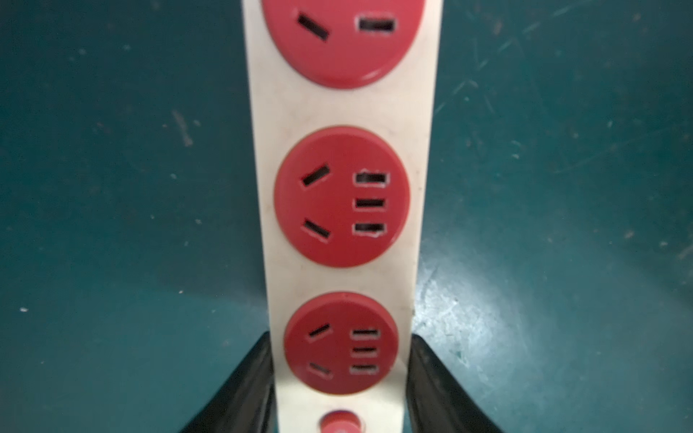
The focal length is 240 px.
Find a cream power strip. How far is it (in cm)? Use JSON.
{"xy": [341, 112], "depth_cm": 5.8}
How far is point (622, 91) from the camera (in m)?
0.085
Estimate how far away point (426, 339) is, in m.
0.111
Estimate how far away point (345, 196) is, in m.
0.060
